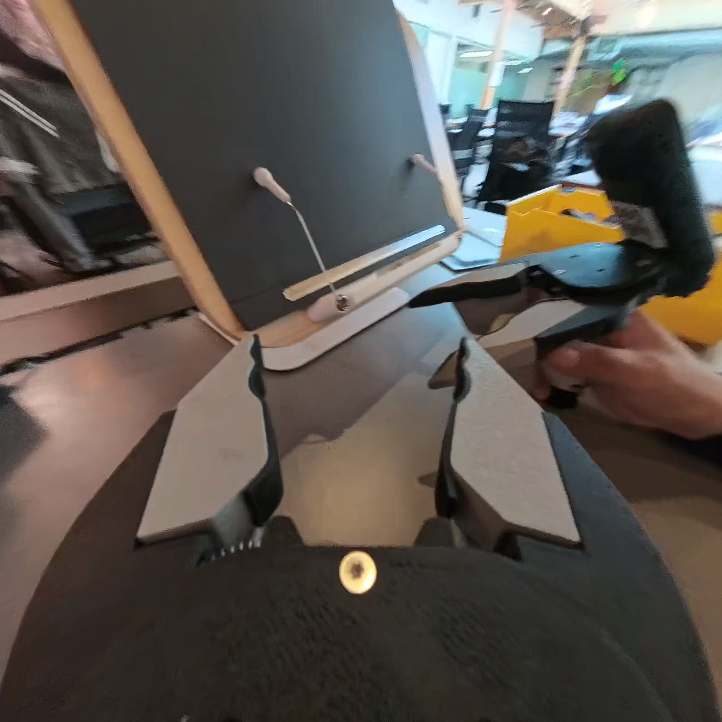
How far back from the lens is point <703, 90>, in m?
The camera is 4.1 m from point <703, 90>.
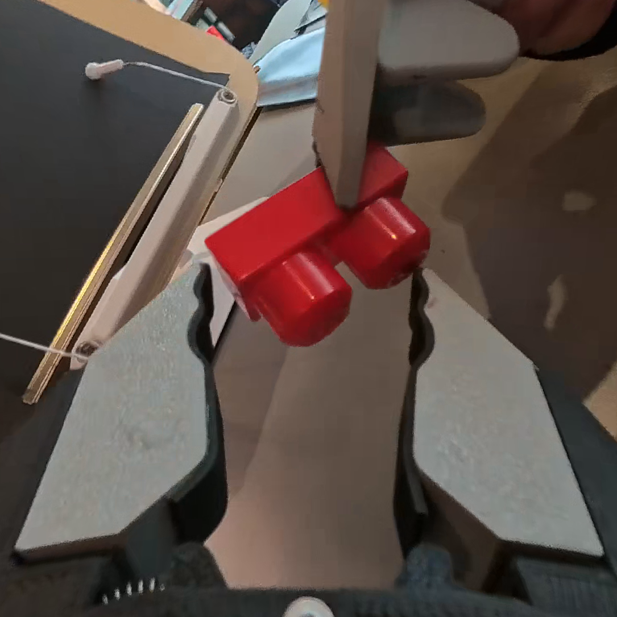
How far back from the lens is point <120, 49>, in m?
The camera is 0.3 m from point <120, 49>.
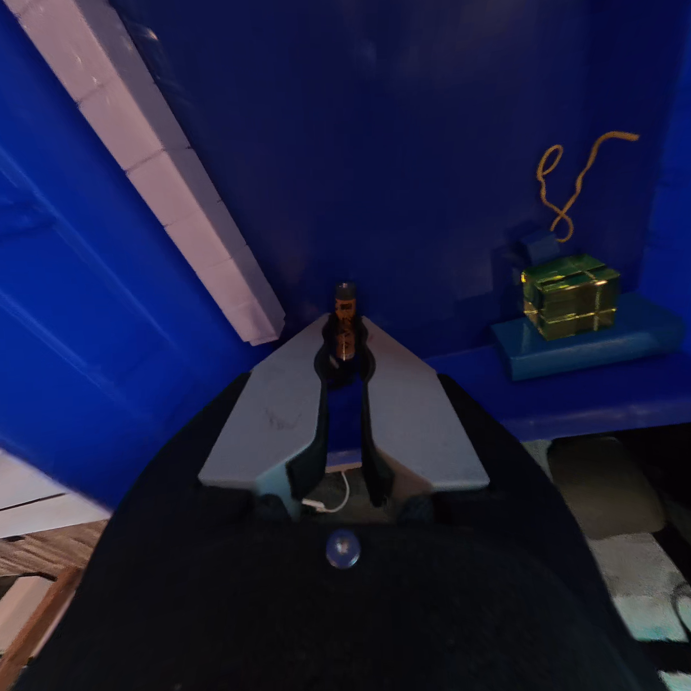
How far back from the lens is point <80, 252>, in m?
The camera is 0.1 m from point <80, 252>.
